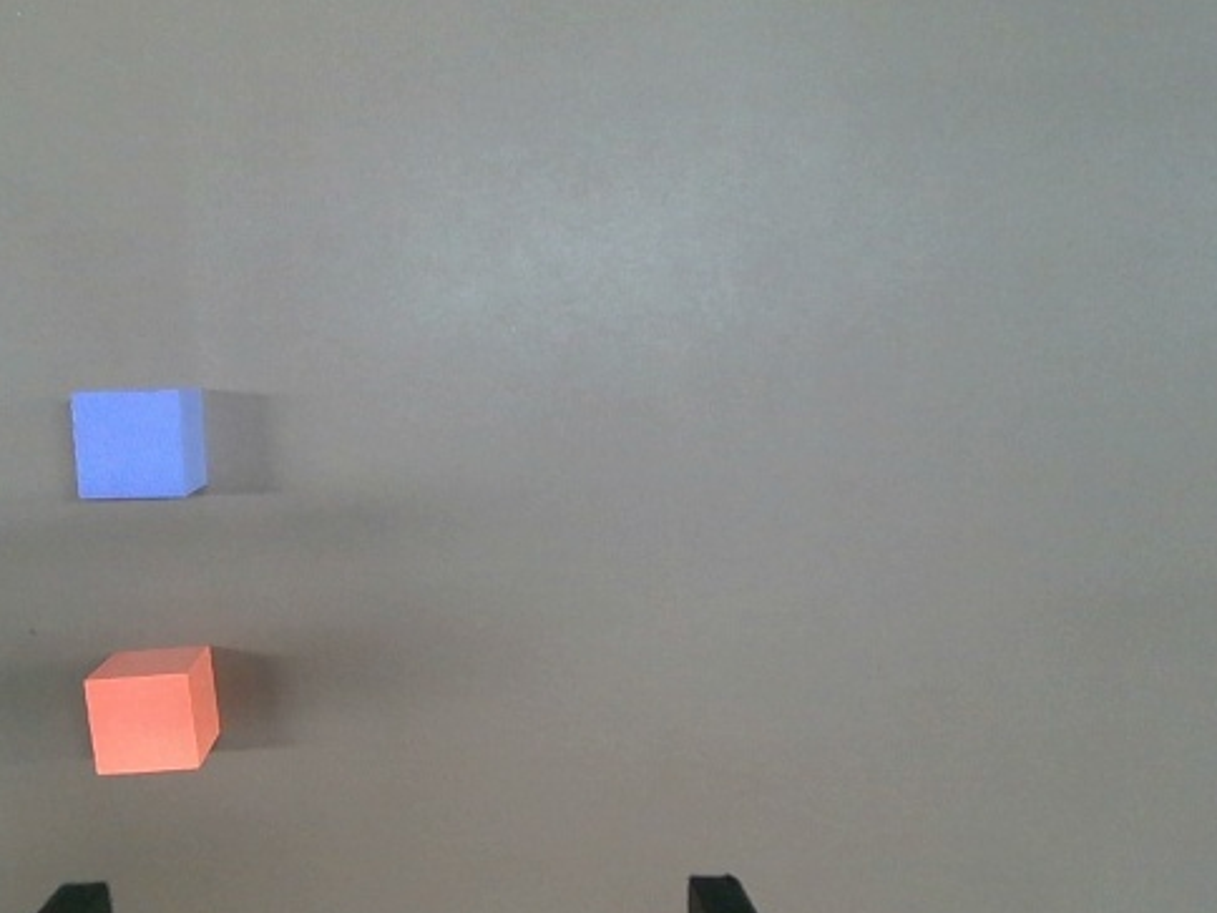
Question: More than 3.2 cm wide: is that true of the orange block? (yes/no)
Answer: yes

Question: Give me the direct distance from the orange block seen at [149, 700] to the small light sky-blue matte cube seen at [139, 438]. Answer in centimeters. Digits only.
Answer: 15.4

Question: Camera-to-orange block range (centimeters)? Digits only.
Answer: 57.3

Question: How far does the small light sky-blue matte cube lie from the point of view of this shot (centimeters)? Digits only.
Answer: 54.4

